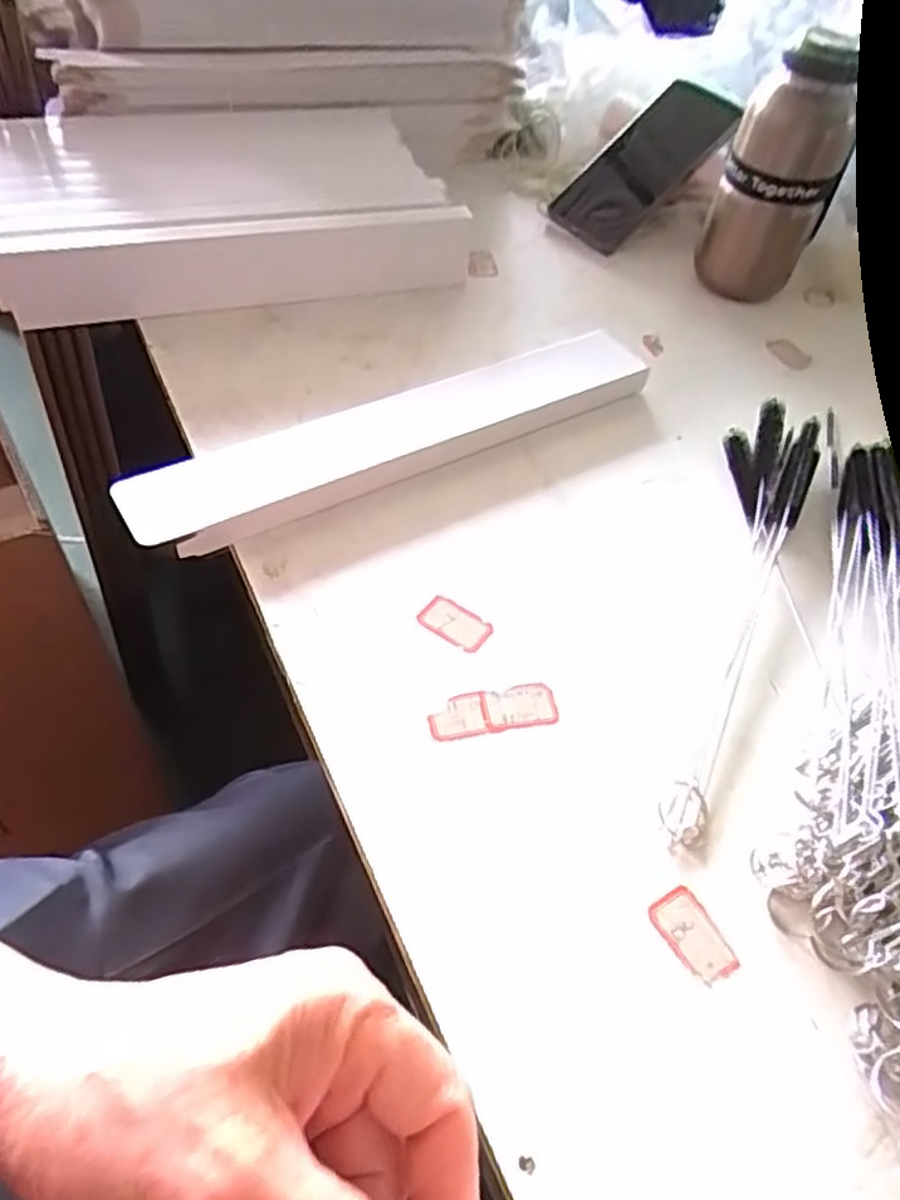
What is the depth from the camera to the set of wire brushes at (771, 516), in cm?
40.4
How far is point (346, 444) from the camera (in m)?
0.45
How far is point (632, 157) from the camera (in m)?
0.61
